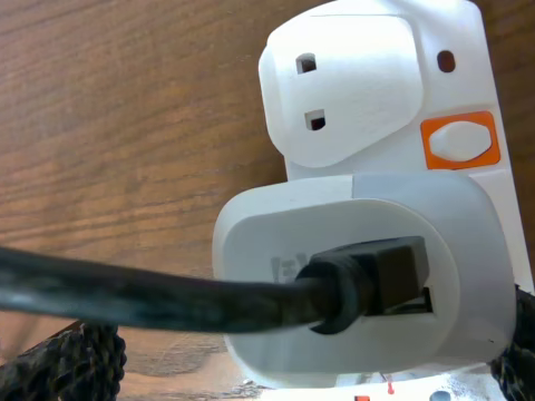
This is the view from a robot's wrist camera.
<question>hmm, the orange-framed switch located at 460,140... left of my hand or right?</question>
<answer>Right</answer>
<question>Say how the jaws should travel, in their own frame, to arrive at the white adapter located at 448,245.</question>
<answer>Right by 3.2 cm, up by 3.4 cm, back by 1.1 cm</answer>
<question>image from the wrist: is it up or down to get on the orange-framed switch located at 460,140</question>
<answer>Up</answer>
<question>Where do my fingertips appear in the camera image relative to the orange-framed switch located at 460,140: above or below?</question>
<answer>Below</answer>
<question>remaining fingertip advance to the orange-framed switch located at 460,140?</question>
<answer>Approx. 2.8 cm</answer>
